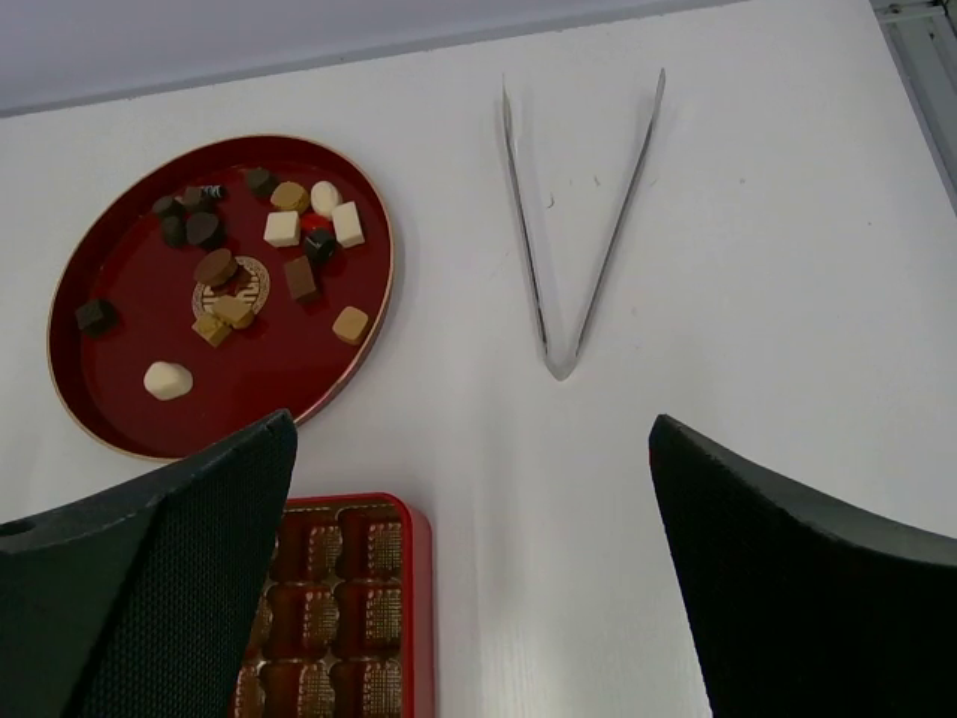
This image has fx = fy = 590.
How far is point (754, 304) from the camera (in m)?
0.420
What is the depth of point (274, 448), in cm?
13.5
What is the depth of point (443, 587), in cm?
37.9
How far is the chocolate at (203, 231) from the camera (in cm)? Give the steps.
Physical span ~ 3.3 cm
Edges: (186, 231), (223, 231)
Span in pixels = 223 - 186 = 37 px
Distance = focal length * physical span / span in pixels = 590 * 3.3 / 37 = 52.6 cm
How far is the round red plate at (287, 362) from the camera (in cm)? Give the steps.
Physical span ~ 29.5 cm
Edges: (48, 343), (391, 243)
Span in pixels = sqrt((391 - 48)**2 + (343 - 243)**2) = 357 px
Distance = focal length * physical span / span in pixels = 590 * 29.5 / 357 = 48.8 cm
